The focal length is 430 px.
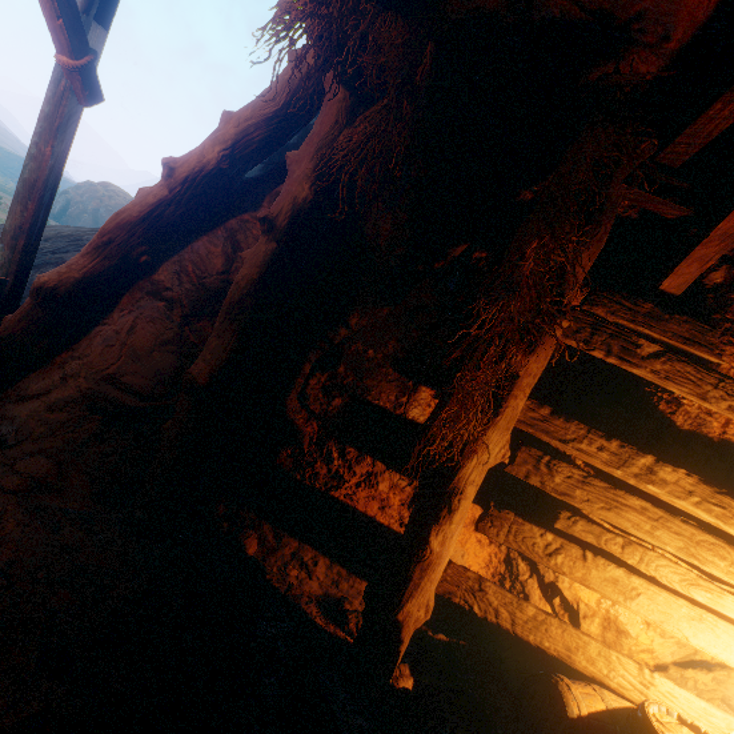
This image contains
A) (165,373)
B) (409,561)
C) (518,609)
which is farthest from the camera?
(165,373)

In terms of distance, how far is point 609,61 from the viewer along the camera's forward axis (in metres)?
2.59

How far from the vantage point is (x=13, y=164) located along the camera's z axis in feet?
206

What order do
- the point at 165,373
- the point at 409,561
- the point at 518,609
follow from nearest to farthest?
1. the point at 409,561
2. the point at 518,609
3. the point at 165,373

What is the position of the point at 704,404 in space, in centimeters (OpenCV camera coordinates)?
(232, 25, 294)

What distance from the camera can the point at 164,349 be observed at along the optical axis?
3620mm

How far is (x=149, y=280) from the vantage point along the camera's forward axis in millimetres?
3691

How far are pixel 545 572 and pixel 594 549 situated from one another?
1.46ft

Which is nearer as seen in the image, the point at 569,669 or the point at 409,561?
the point at 409,561

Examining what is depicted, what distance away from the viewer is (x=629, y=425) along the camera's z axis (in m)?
3.20

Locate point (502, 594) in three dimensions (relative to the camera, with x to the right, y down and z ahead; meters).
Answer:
(0.97, 1.62, 3.11)

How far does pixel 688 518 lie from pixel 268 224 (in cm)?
379

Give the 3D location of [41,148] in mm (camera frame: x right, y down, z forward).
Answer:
(-2926, -1970, 3772)

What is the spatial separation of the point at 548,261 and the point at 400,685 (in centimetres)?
307

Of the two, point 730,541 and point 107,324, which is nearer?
point 730,541

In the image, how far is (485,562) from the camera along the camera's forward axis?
3778mm

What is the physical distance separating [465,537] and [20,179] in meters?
5.14

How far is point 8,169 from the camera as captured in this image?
62.0m

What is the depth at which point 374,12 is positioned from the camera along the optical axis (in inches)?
99.3

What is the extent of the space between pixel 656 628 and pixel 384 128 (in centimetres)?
416

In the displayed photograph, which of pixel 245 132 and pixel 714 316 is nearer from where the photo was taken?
pixel 714 316

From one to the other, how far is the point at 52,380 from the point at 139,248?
1.36 meters

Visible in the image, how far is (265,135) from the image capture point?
341 cm
